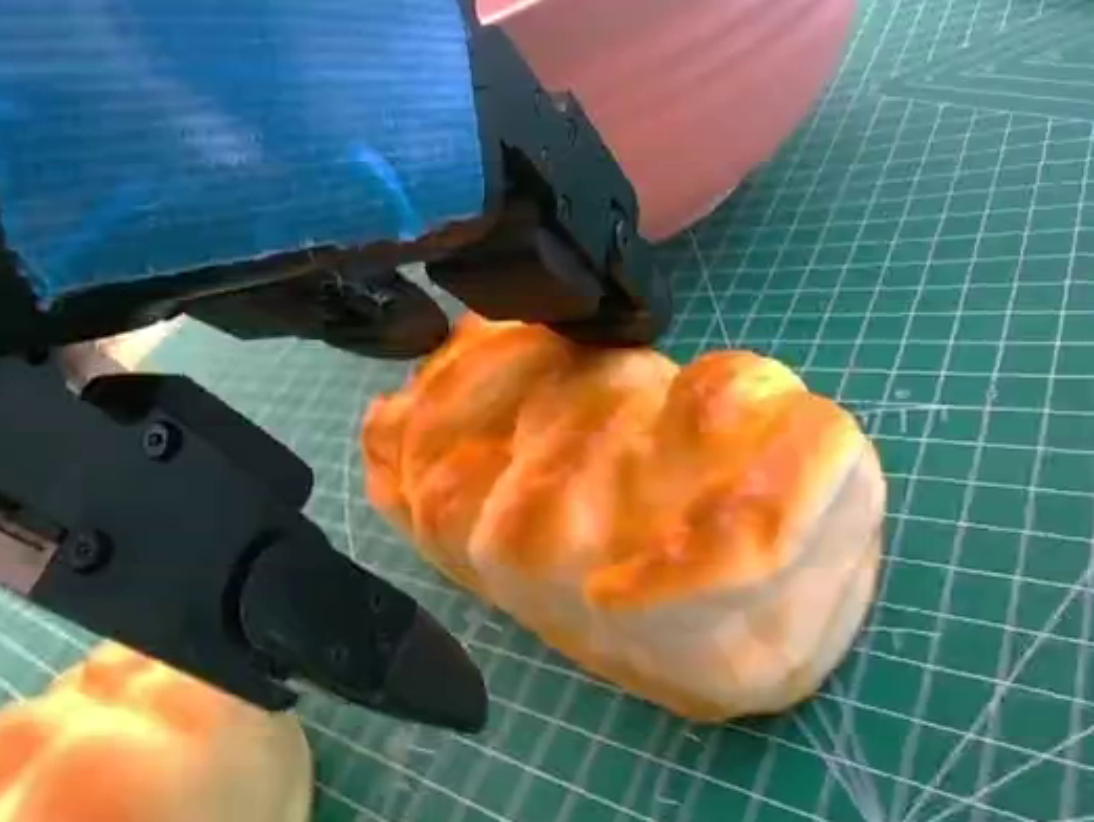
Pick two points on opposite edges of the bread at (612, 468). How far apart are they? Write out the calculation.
True size ≈ 9.2 cm
Edges: (439, 352), (858, 634)
Size in the image = √((858 - 439)² + (634 - 352)²) = 505 px
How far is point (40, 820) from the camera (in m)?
0.131
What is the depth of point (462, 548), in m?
0.146
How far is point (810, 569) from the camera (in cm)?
12.0
